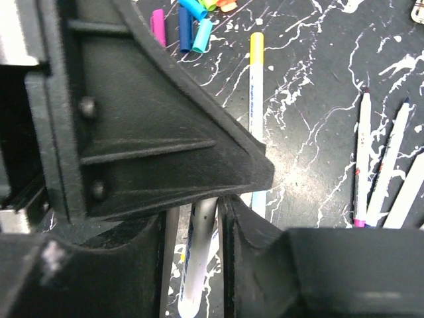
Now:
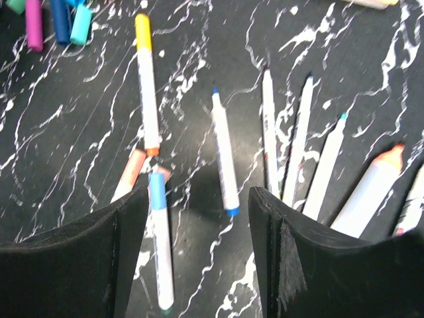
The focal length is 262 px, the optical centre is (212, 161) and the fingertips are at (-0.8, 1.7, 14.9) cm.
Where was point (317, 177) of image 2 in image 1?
[401, 194]
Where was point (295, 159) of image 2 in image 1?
[384, 176]
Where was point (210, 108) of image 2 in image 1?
[310, 121]
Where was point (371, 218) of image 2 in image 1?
out of view
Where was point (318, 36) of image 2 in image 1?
[419, 64]
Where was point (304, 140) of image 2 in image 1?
[394, 160]
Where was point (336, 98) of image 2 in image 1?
out of view
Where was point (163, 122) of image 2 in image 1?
[266, 129]
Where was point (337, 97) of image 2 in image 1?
out of view
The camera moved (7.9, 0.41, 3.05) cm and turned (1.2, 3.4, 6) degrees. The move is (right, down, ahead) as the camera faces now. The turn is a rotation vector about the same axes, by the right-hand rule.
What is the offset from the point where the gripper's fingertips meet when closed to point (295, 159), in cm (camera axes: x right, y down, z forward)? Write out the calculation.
Match in image 1: (384, 176)
Lens distortion: small
Without the rotation = (384, 176) rotated by (-1.2, -3.4, -6) degrees = (364, 164)
Disparity in x = 364 - 295 = 69 px
Pixels from centre = 364 - 212 = 152 px
Depth = (focal length * move right - pixels from centre * move ahead) / disparity = (262 * 7.9 - 152 * 3.05) / 69 = (2069.8 - 463.6) / 69 = 1606.2 / 69 = 23.3 cm
Right of the camera = (x - centre x) * depth / focal length = (295 - 212) * 23.3 / 262 = 7.4 cm
Down from the camera = (y - centre y) * depth / focal length = (159 - 161) * 23.3 / 262 = -0.2 cm
From the fingertips = (right, down, depth) - fingertips = (7.4, -0.2, 23.3) - (-0.8, 1.7, 14.9) = (8.2, -1.9, 8.4) cm
Between the fingers? no
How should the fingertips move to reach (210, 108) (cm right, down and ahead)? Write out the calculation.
Match in image 1: (310, 121)
Lens distortion: small
Without the rotation = (310, 121) rotated by (-1.2, -3.4, -6) degrees = (288, 118)
Disparity in x = 288 - 210 = 78 px
Pixels from centre = 288 - 212 = 76 px
Depth = (focal length * move right - pixels from centre * move ahead) / disparity = (262 * 7.9 - 76 * 3.05) / 78 = (2069.8 - 231.8) / 78 = 1838 / 78 = 23.6 cm
Right of the camera = (x - centre x) * depth / focal length = (210 - 212) * 23.6 / 262 = -0.2 cm
Down from the camera = (y - centre y) * depth / focal length = (108 - 161) * 23.6 / 262 = -4.8 cm
From the fingertips = (right, down, depth) - fingertips = (-0.2, -4.8, 23.6) - (-0.8, 1.7, 14.9) = (0.6, -6.5, 8.7) cm
Between the fingers? no
